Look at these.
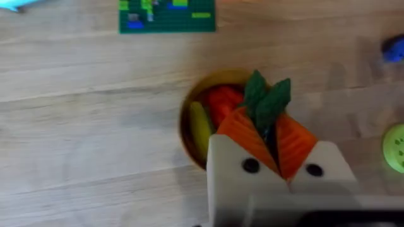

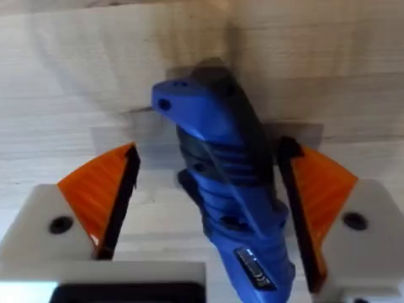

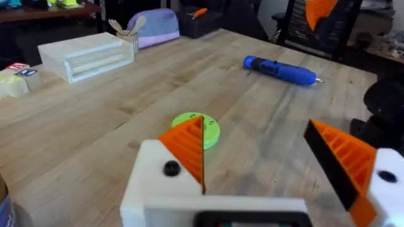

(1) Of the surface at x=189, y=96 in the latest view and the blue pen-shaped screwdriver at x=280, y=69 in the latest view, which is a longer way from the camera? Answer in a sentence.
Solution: Out of the surface at x=189, y=96 in the latest view and the blue pen-shaped screwdriver at x=280, y=69 in the latest view, the one further from the camera is the blue pen-shaped screwdriver at x=280, y=69 in the latest view.
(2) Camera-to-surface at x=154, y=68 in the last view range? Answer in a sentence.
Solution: Looking through the camera, the surface at x=154, y=68 in the last view is about 63.4 centimeters away.
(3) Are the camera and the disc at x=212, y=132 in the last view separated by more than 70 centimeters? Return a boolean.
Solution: False
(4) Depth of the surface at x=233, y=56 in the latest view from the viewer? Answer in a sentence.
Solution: From the look of it, the surface at x=233, y=56 in the latest view is 78.1 centimeters from the camera.
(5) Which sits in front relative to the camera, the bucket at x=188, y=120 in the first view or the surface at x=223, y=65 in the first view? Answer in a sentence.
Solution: Of the bucket at x=188, y=120 in the first view and the surface at x=223, y=65 in the first view, the lower depth value goes to the bucket at x=188, y=120 in the first view.
